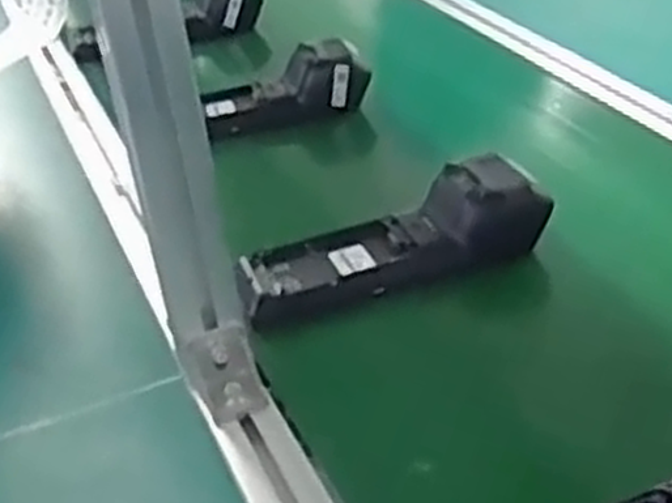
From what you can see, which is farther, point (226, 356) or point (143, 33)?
point (226, 356)

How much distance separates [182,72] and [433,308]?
282 mm

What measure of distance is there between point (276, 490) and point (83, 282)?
0.30 metres

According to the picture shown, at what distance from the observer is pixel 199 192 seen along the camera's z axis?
1.941 feet

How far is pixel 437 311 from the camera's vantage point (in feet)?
2.47

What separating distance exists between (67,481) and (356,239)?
0.949ft

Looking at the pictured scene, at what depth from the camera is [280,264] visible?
740 millimetres

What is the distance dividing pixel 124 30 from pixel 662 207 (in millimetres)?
487

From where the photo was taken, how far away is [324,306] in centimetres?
71.8

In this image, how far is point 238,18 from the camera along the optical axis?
1.19 m

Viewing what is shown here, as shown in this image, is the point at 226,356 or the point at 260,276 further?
the point at 260,276

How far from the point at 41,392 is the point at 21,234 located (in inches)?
8.20

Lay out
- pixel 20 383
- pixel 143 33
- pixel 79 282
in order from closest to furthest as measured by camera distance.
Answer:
pixel 143 33
pixel 20 383
pixel 79 282

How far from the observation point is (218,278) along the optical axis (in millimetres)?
621

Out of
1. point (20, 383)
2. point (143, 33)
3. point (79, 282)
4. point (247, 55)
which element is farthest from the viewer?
point (247, 55)

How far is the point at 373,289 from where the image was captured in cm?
71.4

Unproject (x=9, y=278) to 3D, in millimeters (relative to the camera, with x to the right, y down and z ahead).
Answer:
(-247, 21, 803)

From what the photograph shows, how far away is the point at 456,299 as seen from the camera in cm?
75.0

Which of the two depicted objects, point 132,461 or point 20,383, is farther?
point 20,383

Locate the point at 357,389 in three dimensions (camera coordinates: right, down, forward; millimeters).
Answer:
(16, 102, 765)

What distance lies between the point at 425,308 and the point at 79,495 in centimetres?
29.3

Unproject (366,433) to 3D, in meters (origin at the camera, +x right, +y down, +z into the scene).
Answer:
(0.023, 0.137, 0.781)

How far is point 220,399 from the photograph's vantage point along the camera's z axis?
0.62m
